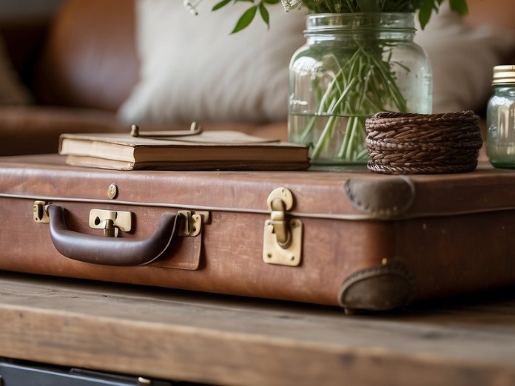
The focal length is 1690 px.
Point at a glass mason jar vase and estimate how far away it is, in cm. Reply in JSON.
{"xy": [354, 82], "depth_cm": 149.8}
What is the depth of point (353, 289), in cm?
128.4
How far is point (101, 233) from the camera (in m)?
1.452
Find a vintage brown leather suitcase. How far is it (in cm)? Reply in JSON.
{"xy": [283, 225], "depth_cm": 132.1}
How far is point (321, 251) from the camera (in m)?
1.306
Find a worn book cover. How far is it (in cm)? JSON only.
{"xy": [183, 152], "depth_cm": 143.9}
